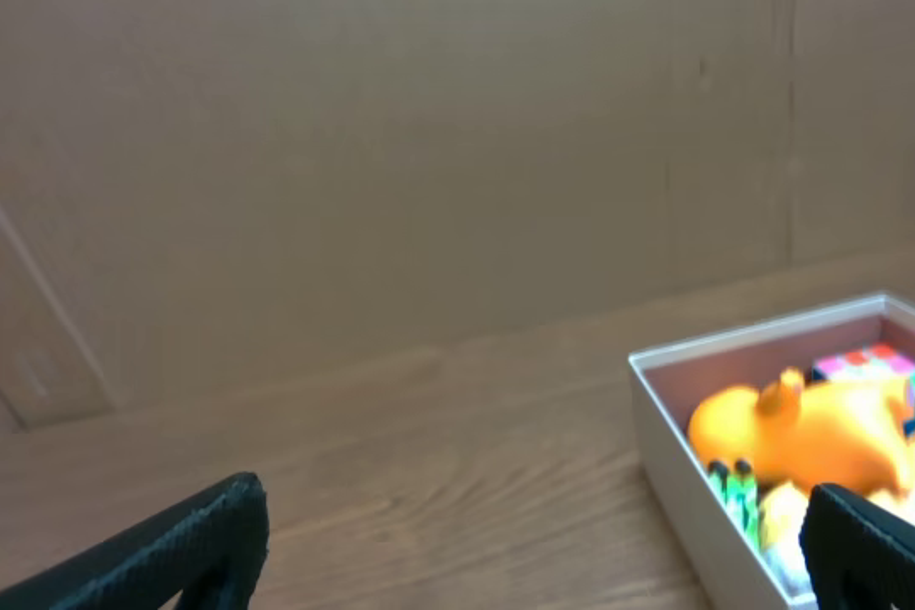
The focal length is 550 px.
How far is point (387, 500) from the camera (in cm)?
41.6
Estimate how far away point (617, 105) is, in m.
0.557
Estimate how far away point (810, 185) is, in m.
0.621
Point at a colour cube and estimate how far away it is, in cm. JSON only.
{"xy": [873, 363], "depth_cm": 37.0}
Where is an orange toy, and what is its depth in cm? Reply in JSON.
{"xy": [814, 434], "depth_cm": 30.4}
